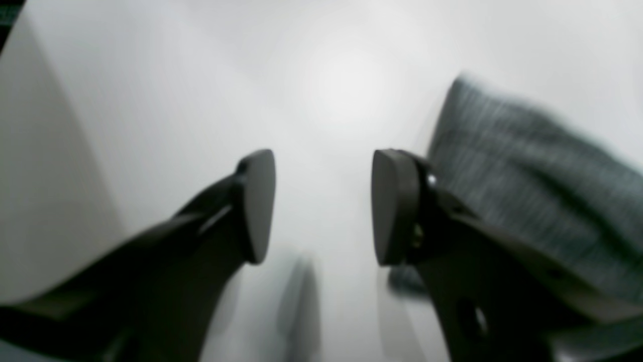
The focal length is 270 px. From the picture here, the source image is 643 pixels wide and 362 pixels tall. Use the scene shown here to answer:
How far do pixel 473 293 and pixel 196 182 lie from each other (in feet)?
0.524

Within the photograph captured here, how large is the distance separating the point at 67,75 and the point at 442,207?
0.225m

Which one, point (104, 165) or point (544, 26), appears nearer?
point (104, 165)

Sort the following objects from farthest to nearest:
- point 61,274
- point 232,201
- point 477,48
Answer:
point 477,48, point 61,274, point 232,201

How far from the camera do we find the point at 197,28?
181 mm

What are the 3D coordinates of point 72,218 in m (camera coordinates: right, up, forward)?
(-0.149, -0.021, 0.158)

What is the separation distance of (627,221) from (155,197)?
1.016ft

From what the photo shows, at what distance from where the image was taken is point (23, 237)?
15.3 centimetres

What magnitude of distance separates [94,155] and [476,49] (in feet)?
0.921

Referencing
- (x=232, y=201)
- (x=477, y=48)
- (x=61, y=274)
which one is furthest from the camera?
(x=477, y=48)

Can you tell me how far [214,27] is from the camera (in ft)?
0.599

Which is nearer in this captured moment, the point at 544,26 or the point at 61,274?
the point at 61,274

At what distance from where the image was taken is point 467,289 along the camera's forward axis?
0.071 metres

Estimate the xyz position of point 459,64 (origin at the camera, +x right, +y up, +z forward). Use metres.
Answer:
(0.104, 0.093, 0.213)

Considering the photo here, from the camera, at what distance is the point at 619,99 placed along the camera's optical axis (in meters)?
0.242

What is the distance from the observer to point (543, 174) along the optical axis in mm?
170

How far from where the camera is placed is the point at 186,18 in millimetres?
180

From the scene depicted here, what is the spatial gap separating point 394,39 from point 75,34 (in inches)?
8.37

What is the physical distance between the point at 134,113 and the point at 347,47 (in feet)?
0.489

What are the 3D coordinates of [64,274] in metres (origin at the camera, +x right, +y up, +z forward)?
(-0.151, -0.052, 0.154)

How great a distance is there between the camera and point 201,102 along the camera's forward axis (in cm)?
17.7

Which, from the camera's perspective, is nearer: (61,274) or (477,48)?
(61,274)

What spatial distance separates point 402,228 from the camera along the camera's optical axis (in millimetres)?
84
